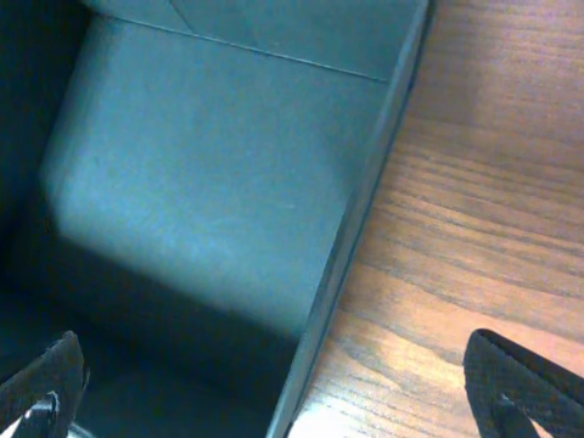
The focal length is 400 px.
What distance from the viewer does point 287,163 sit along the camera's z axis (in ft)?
0.676

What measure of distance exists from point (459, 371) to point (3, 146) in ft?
0.852

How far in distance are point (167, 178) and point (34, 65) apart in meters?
0.095

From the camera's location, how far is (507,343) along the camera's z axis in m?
0.086

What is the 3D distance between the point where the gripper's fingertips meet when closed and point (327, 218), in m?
0.114

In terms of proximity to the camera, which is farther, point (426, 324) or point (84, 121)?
point (84, 121)

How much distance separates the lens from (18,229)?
9.17 inches

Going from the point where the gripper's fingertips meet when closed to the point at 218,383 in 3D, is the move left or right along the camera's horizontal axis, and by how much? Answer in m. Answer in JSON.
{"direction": "left", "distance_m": 0.033}

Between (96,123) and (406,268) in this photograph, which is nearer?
(406,268)

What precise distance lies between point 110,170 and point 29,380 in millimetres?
172

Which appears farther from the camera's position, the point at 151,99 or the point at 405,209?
the point at 151,99

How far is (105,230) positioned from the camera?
223 millimetres

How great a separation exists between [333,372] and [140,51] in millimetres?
209

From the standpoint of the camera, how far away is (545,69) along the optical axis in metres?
0.188

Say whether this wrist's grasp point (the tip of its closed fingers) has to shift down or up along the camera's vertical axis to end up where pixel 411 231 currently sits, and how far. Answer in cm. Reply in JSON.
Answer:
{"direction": "up", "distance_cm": 2.8}

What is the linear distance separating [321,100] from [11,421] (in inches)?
7.12

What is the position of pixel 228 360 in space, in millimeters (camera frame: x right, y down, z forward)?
(-34, 74, 204)

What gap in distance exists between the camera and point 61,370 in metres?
0.084

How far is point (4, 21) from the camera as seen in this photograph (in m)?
0.183

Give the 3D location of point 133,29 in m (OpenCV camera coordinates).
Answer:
(-0.095, -0.113, 0.228)

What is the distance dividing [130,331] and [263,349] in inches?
3.05

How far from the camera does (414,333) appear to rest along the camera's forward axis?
0.191 m

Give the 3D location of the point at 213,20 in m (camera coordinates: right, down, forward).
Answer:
(-0.040, -0.100, 0.195)

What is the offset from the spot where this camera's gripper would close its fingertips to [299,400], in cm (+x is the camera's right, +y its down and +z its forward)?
(1.0, 5.3, 9.4)

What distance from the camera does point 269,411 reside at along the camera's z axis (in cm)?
19.9
